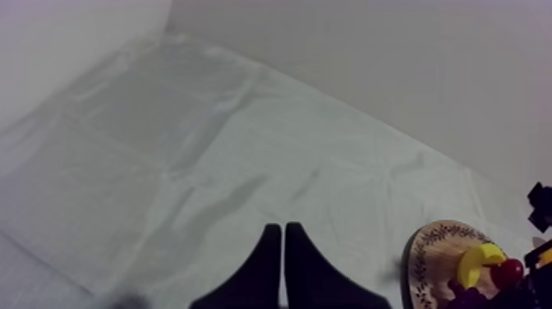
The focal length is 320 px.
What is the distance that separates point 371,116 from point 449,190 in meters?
0.230

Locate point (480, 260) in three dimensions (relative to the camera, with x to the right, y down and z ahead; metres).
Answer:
(0.285, 0.145, 0.359)

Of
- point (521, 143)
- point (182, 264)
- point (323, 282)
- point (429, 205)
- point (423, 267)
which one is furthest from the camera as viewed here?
point (521, 143)

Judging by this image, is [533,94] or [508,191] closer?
[533,94]

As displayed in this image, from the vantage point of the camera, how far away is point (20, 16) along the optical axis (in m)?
0.289

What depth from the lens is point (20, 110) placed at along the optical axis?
347 millimetres

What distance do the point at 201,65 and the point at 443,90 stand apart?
0.506m

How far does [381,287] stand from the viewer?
0.345m

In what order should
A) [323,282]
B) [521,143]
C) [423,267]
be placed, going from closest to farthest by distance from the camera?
[323,282] < [423,267] < [521,143]

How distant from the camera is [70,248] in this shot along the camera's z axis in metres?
0.259

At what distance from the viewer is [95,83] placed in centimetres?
46.1

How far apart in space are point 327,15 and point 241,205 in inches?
16.94

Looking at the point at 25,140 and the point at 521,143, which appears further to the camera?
the point at 521,143

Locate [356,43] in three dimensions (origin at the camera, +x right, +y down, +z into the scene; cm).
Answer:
(16.3, -23.1, 60.2)

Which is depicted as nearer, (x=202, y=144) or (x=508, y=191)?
(x=202, y=144)

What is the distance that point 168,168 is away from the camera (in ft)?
1.270

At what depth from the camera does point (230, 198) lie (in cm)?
38.2

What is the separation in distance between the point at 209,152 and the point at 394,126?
0.426 m

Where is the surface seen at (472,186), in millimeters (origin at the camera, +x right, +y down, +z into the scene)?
(447, 66, 620)

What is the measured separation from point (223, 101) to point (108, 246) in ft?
1.040

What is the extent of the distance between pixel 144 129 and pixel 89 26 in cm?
22.2

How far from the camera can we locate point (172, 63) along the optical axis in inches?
22.35

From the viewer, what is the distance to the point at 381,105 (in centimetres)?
65.2
